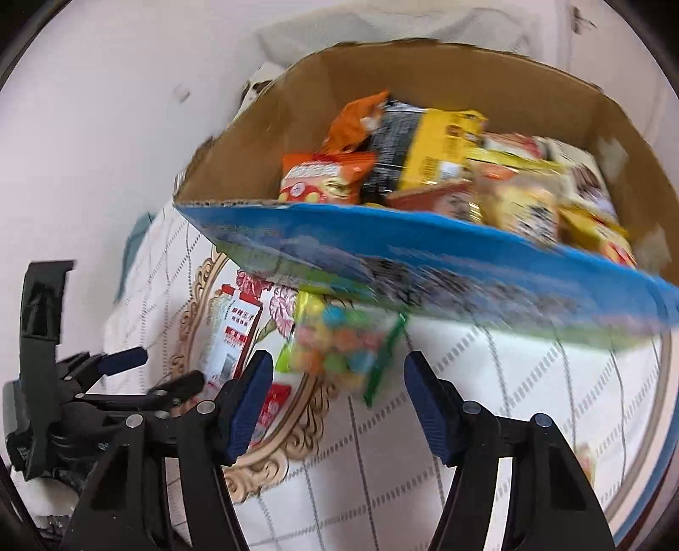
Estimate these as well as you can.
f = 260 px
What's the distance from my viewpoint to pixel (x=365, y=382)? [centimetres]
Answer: 17.4 centimetres
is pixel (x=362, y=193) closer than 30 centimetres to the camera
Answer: yes
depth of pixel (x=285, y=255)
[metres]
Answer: 0.148 metres
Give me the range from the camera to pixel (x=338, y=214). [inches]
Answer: 3.6 inches
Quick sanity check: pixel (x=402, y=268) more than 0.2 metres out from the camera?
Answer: no
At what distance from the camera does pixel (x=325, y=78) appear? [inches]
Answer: 9.2 inches
